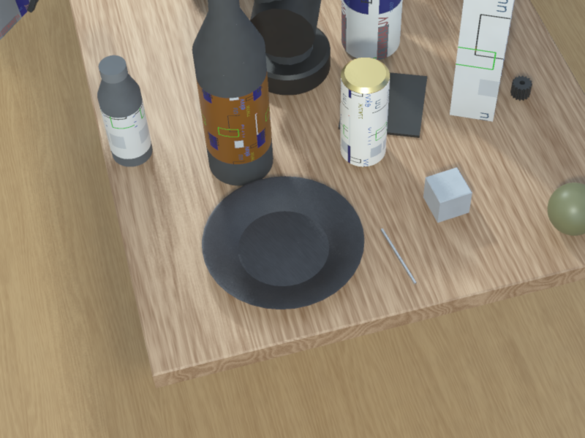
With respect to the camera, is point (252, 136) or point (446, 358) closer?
point (252, 136)

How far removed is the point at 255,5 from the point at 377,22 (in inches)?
6.03

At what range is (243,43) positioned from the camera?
1.122 m

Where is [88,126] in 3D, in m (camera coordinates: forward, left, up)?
(2.350, 0.432, 0.196)

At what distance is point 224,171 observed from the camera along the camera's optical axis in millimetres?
1268

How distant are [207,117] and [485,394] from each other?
95.7cm

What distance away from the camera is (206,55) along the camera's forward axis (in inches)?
44.49

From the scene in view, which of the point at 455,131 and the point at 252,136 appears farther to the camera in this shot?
the point at 455,131

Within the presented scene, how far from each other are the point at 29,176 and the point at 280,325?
123.9cm

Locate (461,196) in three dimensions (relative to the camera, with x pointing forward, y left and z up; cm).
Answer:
(121.7, -18.5, 2.4)

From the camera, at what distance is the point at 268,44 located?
130.4 centimetres

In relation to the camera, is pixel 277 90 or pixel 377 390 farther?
pixel 377 390

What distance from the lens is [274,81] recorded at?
134.2 centimetres

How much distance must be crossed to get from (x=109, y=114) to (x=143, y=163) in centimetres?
9.4

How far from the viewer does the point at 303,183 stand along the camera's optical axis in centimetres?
126.0

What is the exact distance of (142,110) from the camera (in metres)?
1.254

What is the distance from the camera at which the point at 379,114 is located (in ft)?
4.005
